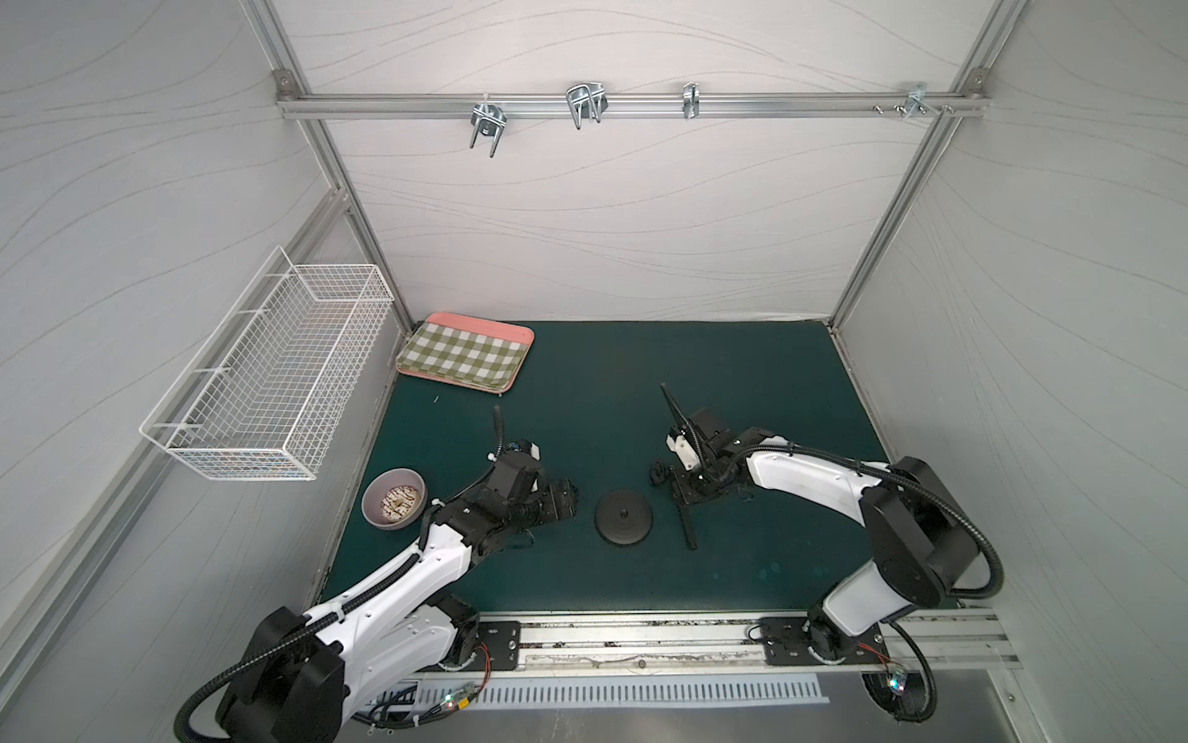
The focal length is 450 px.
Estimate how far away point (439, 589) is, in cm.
55.4
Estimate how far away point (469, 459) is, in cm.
66.1
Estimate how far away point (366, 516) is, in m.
0.83
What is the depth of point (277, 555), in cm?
77.0
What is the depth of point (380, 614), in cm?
46.3
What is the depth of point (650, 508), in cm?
90.2
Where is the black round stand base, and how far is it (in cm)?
(620, 518), 88.2 cm
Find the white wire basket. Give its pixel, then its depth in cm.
(268, 389), 70.2 cm
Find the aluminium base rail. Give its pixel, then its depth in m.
(565, 650), 0.761 m
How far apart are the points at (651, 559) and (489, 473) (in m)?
0.38
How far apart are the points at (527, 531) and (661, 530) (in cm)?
28.3
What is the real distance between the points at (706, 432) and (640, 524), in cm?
26.5
